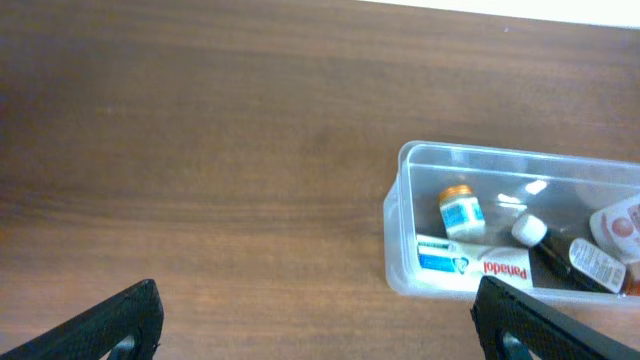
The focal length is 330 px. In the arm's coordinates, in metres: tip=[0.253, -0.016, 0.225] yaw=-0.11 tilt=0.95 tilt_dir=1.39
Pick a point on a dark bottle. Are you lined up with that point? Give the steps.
Dark bottle: at (576, 260)
Where the gripper would land if it went straight down: (293, 336)
Gap right in the image ~ 0.285 m
Gap up in the image ~ 0.071 m
Image right, in the arm's axes = (cos(yaw), sin(yaw)) = (cos(-0.11), sin(-0.11)) = (0.994, -0.110)
Image up, in the arm's axes = (-sin(yaw), cos(yaw)) = (0.110, 0.994)
Move = gap right * image right + gap up * image up = 0.285 * (0.994, -0.110) + 0.071 * (0.110, 0.994) = (0.291, 0.039) m
Target = tip + move = (0.253, -0.016) + (0.291, 0.039) = (0.544, 0.023) m
Distance to move = sqrt(0.291**2 + 0.039**2) = 0.294 m
Lined up (within 0.02 m)? 0.294 >= 0.02, so no
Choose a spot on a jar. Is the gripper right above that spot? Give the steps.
Jar: at (463, 218)
Where the gripper would land if it went straight down: (293, 336)
Gap right in the image ~ 0.169 m
Gap up in the image ~ 0.109 m
Image right, in the arm's axes = (cos(yaw), sin(yaw)) = (cos(-0.11), sin(-0.11)) = (0.994, -0.110)
Image up, in the arm's axes = (-sin(yaw), cos(yaw)) = (0.110, 0.994)
Move = gap right * image right + gap up * image up = 0.169 * (0.994, -0.110) + 0.109 * (0.110, 0.994) = (0.180, 0.090) m
Target = tip + move = (0.253, -0.016) + (0.180, 0.090) = (0.433, 0.074) m
Distance to move = sqrt(0.180**2 + 0.090**2) = 0.201 m
Lined up (within 0.02 m)? 0.201 >= 0.02, so no
